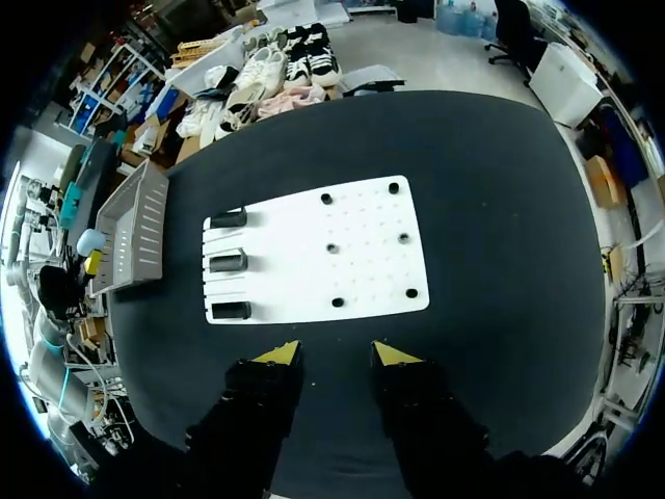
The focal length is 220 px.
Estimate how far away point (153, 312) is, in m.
0.316
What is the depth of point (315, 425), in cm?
23.7
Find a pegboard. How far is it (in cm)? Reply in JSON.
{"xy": [334, 252], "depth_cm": 24.6}
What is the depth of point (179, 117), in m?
1.140
